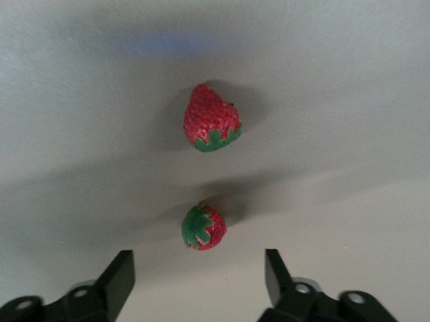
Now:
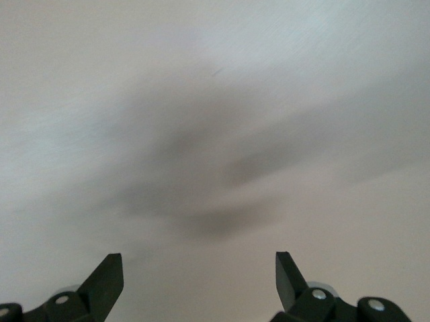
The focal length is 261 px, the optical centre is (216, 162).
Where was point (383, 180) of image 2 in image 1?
[70, 150]
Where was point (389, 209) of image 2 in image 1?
[92, 185]
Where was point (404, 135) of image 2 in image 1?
[74, 95]
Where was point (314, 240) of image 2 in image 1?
[20, 212]
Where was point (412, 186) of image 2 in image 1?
[108, 160]
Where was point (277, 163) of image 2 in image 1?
out of view
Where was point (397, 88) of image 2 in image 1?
[35, 22]
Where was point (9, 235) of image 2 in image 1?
out of view
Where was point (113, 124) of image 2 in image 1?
out of view
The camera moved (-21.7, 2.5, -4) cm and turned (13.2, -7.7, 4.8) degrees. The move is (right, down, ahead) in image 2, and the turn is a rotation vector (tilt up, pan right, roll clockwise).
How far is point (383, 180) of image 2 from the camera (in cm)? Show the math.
Same point in image 1: (70, 150)
Lens distortion: small
With the camera's turn undone = (70, 150) rotated by (-13.2, 7.7, -4.8) degrees = (113, 220)
Disparity in x = 113 - 383 = -270 px
Pixels from centre = 113 - 216 = -103 px
Depth = (focal length * move right - pixels from centre * move ahead) / disparity = (261 * (-21.7) - (-103) * (-4)) / (-270) = (-5663.7 - 412) / (-270) = -6075.7 / (-270) = 22.5 cm
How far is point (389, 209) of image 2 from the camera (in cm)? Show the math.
Same point in image 1: (92, 185)
Lens distortion: small
With the camera's turn undone = (92, 185) rotated by (-13.2, 7.7, -4.8) degrees = (132, 254)
Disparity in x = 132 - 389 = -257 px
Pixels from centre = 132 - 216 = -84 px
Depth = (focal length * move right - pixels from centre * move ahead) / disparity = (261 * (-21.7) - (-84) * (-4)) / (-257) = (-5663.7 - 336) / (-257) = -5999.7 / (-257) = 23.3 cm
